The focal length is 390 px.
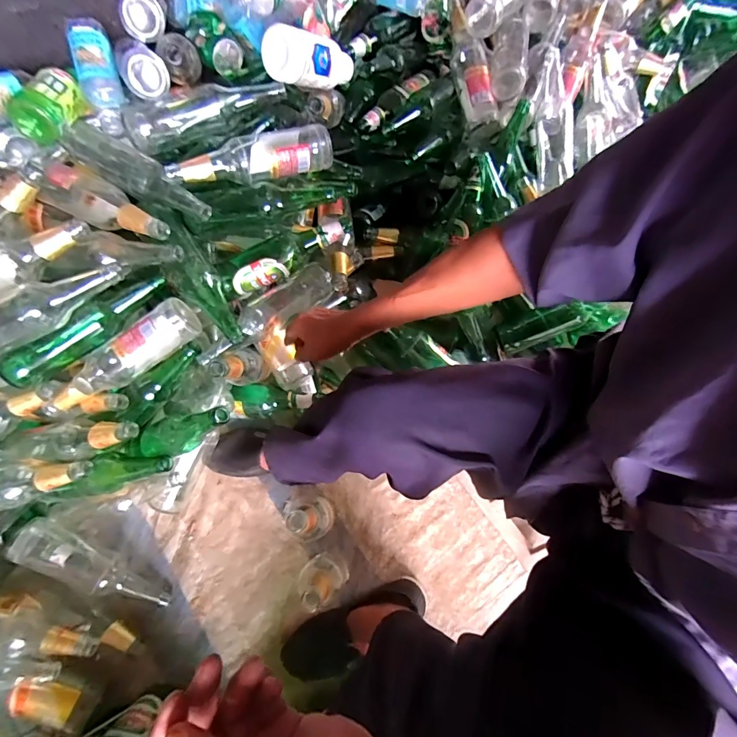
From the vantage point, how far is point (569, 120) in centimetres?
79.9

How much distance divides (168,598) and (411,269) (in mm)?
786

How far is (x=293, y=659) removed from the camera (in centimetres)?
63.7

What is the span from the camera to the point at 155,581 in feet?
2.246

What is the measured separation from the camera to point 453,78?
2.667ft

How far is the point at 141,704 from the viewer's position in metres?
0.589

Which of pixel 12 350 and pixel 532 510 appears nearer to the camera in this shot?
pixel 532 510

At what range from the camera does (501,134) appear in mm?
824

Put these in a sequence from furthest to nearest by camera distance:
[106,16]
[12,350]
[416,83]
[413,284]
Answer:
[416,83] → [106,16] → [12,350] → [413,284]

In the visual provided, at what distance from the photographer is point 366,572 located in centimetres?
72.3

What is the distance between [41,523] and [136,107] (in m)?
0.712

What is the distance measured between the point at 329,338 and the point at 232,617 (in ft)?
1.787

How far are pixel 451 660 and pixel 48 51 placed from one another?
42.03 inches

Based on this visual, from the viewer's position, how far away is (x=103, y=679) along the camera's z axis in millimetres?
661

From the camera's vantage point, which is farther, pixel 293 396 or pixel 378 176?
pixel 378 176

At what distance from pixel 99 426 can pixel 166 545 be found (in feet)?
0.898

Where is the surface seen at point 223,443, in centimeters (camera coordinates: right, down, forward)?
(-27.8, 14.5, 74.9)

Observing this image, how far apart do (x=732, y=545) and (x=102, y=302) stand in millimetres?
739

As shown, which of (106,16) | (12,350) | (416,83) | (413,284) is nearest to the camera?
(413,284)

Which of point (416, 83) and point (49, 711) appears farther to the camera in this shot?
point (416, 83)

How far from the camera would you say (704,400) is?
0.748ft

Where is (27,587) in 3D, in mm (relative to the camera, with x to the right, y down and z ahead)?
(-606, 389, 695)

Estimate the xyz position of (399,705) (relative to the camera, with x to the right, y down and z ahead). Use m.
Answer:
(0.032, 0.346, 0.400)
